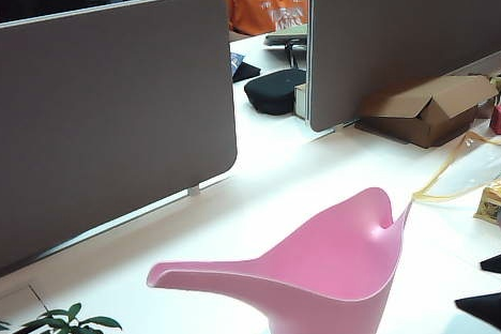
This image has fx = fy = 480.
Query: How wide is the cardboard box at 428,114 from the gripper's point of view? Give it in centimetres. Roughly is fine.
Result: 15 cm
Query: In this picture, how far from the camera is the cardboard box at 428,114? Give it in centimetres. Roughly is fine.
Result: 103 cm
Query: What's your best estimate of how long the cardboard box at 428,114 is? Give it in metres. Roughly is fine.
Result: 0.28 m
